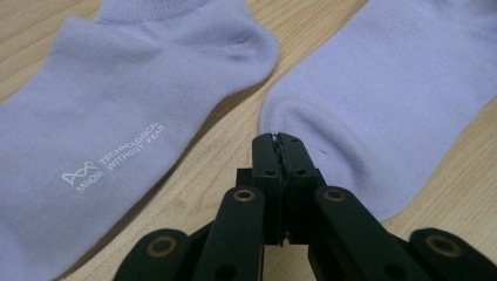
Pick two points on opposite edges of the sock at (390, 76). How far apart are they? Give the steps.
Physical span ≈ 8.1 cm
Edges: (337, 34), (461, 132)
Span in pixels = √((461 - 337)² + (132 - 34)²) = 158 px
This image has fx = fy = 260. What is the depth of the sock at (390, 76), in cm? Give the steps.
Depth = focal length · physical span / span in pixels = 260 · 8.1 / 158 = 13.3 cm
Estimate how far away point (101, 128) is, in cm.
11.9
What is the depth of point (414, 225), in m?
0.11
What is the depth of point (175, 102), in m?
0.12
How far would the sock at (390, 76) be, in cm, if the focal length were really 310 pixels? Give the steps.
Depth = focal length · physical span / span in pixels = 310 · 8.1 / 158 = 15.9 cm
